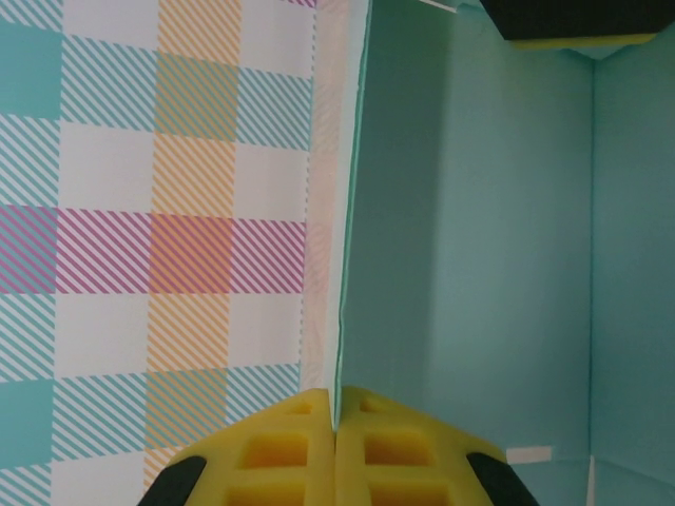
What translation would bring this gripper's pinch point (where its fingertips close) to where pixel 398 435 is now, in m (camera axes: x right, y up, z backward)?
(0.011, 0.004, 0.022)

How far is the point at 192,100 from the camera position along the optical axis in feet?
1.508

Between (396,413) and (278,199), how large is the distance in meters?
0.440

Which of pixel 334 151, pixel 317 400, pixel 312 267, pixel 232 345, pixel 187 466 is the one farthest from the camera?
pixel 232 345

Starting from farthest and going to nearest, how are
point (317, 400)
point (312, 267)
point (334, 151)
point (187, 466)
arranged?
point (312, 267) > point (334, 151) > point (317, 400) > point (187, 466)

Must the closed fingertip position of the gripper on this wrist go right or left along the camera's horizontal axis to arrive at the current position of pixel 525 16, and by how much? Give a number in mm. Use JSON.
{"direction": "right", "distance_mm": 50}

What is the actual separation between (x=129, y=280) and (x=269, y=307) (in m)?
0.157

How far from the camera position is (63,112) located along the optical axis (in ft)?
1.356

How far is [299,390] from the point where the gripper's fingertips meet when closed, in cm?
40.3

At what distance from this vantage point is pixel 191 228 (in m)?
0.463

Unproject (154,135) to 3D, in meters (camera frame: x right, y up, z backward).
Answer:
(-0.192, 0.129, -0.446)

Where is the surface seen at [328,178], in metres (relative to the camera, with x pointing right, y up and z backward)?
(-0.003, 0.076, -0.414)

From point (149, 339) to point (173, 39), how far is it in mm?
330

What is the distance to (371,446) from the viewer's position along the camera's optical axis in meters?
0.070

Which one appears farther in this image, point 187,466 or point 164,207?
point 164,207

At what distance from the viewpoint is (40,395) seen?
413 millimetres

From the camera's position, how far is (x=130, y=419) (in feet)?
1.461

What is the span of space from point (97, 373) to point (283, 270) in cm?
22.7

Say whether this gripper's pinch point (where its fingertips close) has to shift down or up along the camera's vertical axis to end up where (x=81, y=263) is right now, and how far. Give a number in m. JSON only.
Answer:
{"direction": "up", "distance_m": 0.026}

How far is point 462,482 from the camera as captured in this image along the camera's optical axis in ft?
0.185

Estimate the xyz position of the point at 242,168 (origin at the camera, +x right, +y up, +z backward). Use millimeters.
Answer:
(-104, 100, -482)

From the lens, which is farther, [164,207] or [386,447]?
[164,207]

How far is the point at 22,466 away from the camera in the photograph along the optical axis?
1.342 feet

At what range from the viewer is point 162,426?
1.502 ft

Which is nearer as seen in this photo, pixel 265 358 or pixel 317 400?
pixel 317 400

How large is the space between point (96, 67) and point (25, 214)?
0.165 metres

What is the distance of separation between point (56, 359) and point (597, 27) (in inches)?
19.53
